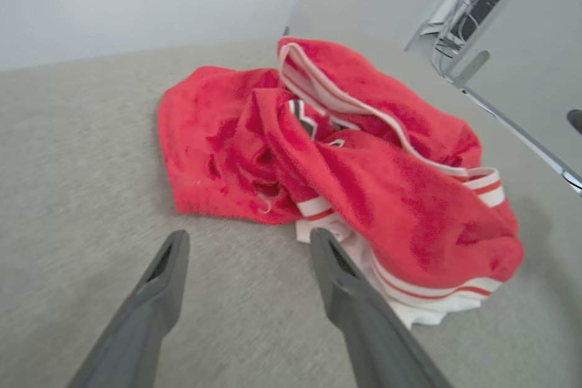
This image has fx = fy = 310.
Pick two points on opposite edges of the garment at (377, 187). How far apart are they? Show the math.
Actual size: about 25.9 cm
Opposite edges: (175, 86), (521, 259)
Size in the image = sqrt((521 - 175)^2 + (259 - 86)^2) = 387 px
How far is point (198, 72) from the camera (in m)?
0.266
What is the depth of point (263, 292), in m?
0.168
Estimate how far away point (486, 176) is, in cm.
17.7
